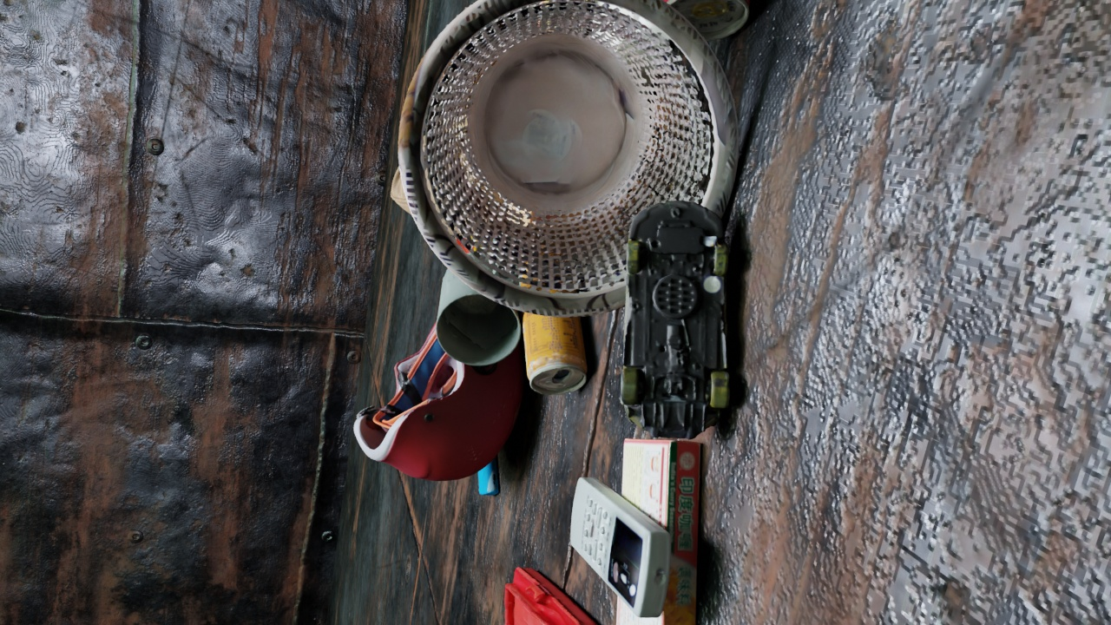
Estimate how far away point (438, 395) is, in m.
0.88
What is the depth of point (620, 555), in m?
0.57
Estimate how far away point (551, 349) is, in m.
0.76
